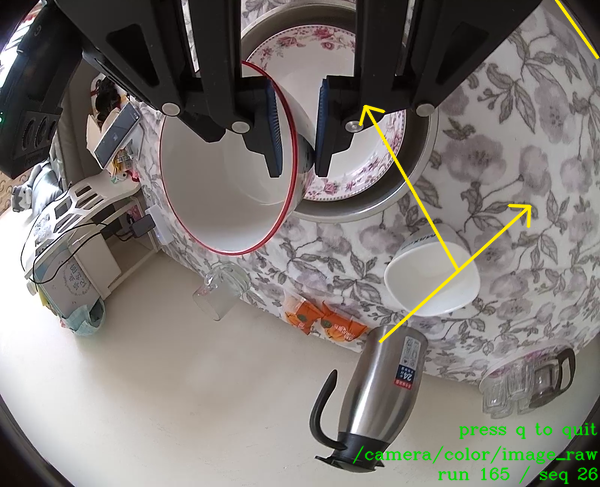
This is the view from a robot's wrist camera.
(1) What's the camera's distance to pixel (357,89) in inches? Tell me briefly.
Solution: The camera is 2.5 inches from pixel (357,89).
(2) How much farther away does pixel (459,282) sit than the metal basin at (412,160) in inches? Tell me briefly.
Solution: It's 2.4 inches deeper.
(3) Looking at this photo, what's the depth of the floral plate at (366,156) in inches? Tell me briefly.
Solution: The depth is 8.5 inches.
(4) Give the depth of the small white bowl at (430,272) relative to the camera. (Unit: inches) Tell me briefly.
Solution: 11.1 inches or so.
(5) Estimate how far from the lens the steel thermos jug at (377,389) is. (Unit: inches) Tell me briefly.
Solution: Depth: 11.2 inches.
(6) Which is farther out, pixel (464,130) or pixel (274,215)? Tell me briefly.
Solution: The farther one is pixel (464,130).
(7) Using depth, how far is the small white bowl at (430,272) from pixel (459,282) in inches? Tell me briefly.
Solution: Just about 1.9 inches.
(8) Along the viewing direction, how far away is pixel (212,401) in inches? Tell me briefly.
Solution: Its depth is about 15.1 inches.
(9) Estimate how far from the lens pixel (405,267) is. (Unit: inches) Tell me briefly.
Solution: About 11.3 inches.
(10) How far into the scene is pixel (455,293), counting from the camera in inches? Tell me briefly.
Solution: I'd estimate 9.3 inches.
